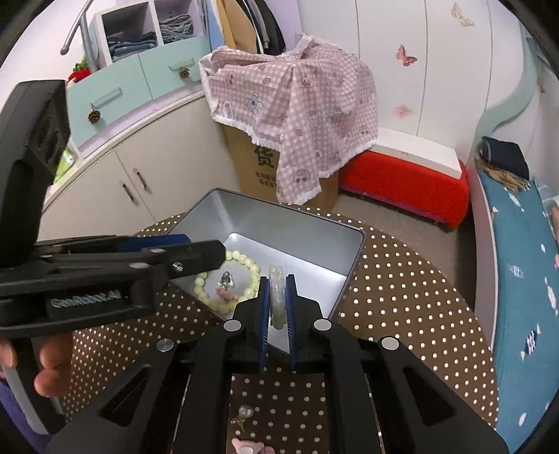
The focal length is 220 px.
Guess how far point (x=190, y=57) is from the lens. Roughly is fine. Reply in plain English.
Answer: Roughly 695 mm.
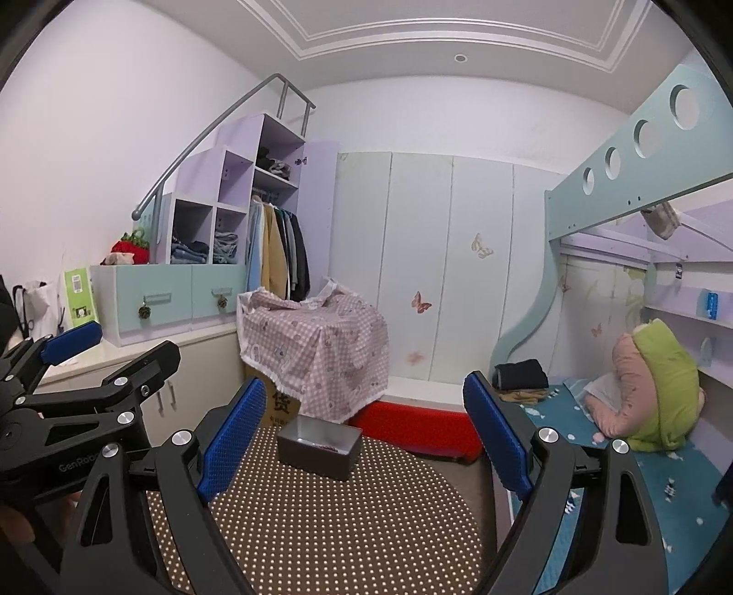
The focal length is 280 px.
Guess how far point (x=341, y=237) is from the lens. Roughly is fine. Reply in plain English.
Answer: Roughly 1876 mm.
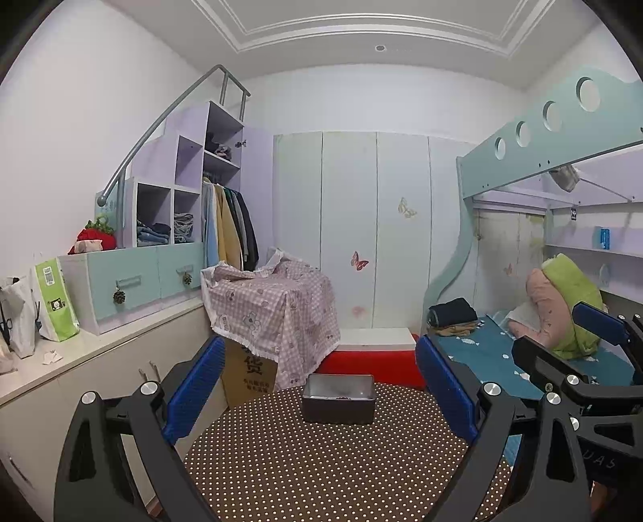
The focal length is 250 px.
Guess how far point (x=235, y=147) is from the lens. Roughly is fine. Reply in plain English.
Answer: Roughly 1706 mm.
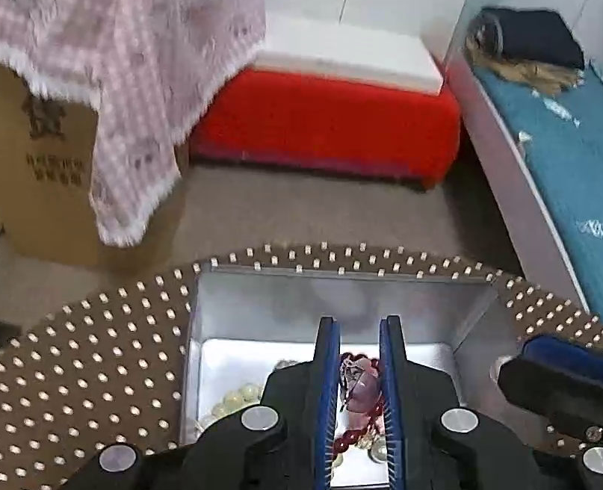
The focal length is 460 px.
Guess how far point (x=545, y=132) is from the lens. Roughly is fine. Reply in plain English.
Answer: Roughly 1029 mm.
